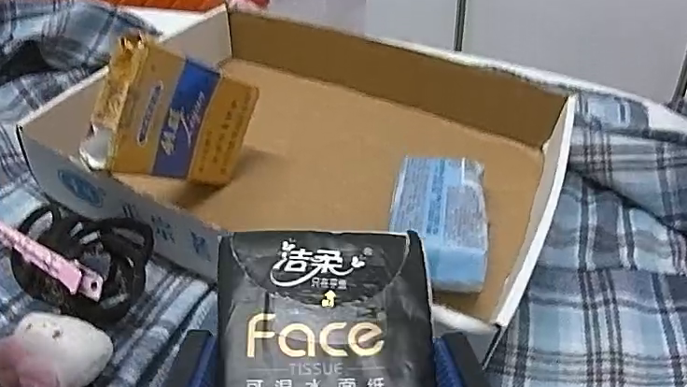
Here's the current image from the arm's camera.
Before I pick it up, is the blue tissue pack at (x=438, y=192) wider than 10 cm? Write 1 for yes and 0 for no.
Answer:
0
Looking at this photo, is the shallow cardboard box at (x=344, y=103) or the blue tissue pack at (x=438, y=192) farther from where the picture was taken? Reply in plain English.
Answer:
In terms of distance to the camera, between the shallow cardboard box at (x=344, y=103) and the blue tissue pack at (x=438, y=192) the larger belongs to the shallow cardboard box.
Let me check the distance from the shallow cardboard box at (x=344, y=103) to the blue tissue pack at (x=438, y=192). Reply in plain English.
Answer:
The distance separating the shallow cardboard box at (x=344, y=103) and the blue tissue pack at (x=438, y=192) is roughly 12.6 cm.
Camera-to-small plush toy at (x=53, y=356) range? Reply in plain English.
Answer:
The distance between the lens and the small plush toy at (x=53, y=356) is 17.5 cm.
